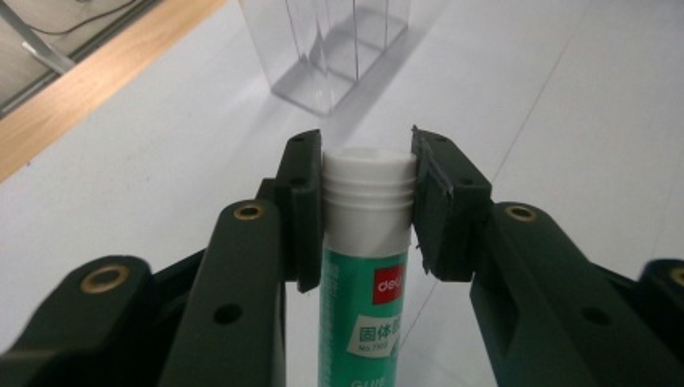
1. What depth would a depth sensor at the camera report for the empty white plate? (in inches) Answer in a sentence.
This image doesn't seem to have an empty white plate in it.
